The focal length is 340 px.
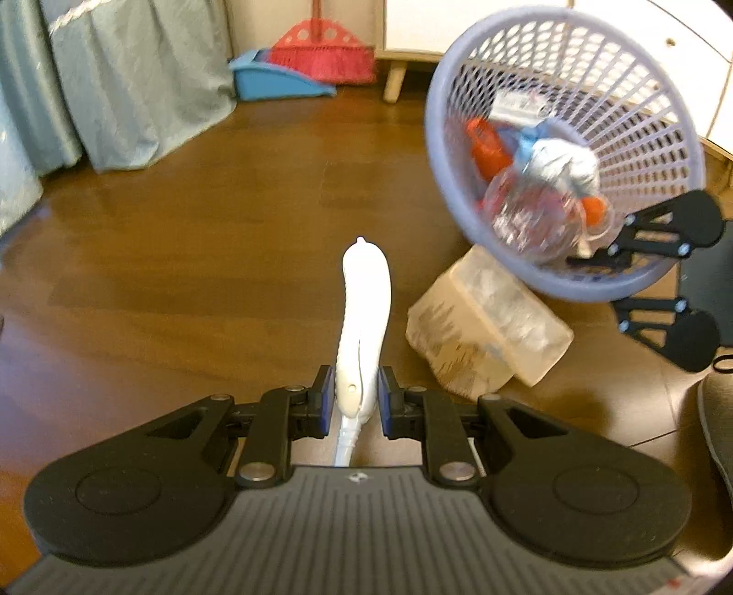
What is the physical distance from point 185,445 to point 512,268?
0.216 metres

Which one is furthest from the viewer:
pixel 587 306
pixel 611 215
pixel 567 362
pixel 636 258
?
pixel 587 306

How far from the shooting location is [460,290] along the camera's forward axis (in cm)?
19.6

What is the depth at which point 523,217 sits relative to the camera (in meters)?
0.199

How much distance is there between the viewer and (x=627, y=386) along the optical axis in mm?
259

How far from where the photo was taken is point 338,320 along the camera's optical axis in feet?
1.051

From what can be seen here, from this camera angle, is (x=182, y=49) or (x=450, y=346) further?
(x=182, y=49)

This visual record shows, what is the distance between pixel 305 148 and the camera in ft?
1.724

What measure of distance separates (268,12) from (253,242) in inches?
27.62

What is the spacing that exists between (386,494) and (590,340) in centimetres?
33.9

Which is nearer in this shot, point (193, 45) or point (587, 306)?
point (587, 306)

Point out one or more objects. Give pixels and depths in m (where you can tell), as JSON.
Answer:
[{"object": "basket", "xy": [642, 151]}, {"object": "white toothbrush", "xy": [363, 311], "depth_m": 0.153}, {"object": "red broom", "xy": [320, 55], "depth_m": 0.676}]

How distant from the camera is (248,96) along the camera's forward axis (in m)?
0.681

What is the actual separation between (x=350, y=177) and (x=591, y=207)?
32.2 cm

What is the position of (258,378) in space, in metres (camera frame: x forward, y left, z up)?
(0.283, 0.088, -0.080)

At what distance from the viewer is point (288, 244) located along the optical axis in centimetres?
38.5

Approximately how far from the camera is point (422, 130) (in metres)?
0.565

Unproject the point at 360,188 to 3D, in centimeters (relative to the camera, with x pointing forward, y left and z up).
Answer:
(45.0, -0.2, 13.5)
